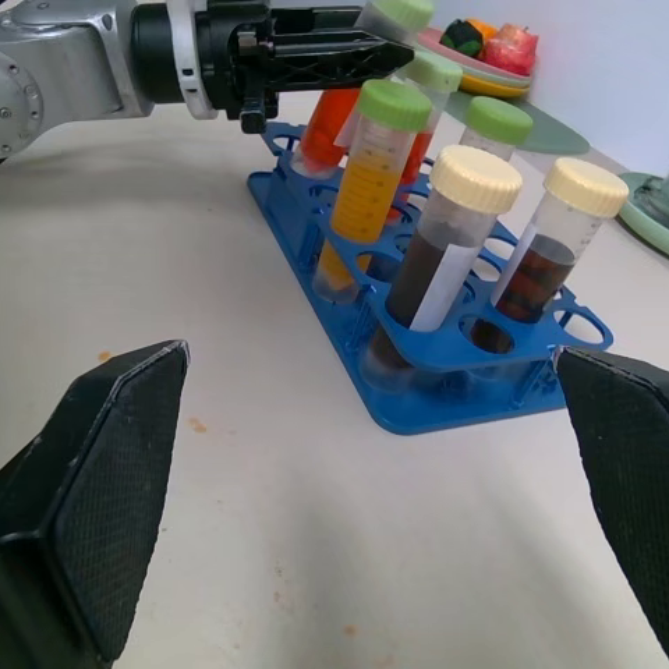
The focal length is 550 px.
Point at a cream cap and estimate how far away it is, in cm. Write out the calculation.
Location: (470, 177)
Edges: (435, 162), (515, 197)
Apparent size = √((515 - 435)² + (197 - 162)²) = 87 px
Physical size ≈ 3.3 cm
Depth = focal length × physical size / apparent size = 550 × 3.3 / 87 = 20.9 cm
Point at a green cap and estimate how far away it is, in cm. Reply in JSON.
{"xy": [491, 117], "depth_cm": 27.4}
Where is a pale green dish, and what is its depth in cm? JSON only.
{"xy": [661, 237], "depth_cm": 50.8}
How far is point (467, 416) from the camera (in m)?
0.266
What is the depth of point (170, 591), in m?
0.175
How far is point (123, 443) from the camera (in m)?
0.072
